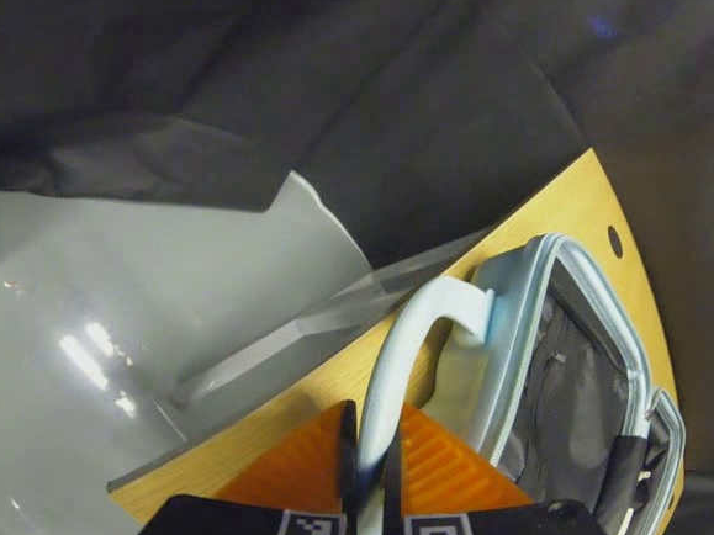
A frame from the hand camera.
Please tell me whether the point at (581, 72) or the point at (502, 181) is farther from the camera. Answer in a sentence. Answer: It would be the point at (502, 181).
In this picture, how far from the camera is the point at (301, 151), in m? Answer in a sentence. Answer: The camera is 0.874 metres from the point at (301, 151).
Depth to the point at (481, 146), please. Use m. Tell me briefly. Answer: Approximately 0.745 metres.
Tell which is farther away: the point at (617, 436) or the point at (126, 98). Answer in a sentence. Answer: It would be the point at (126, 98).
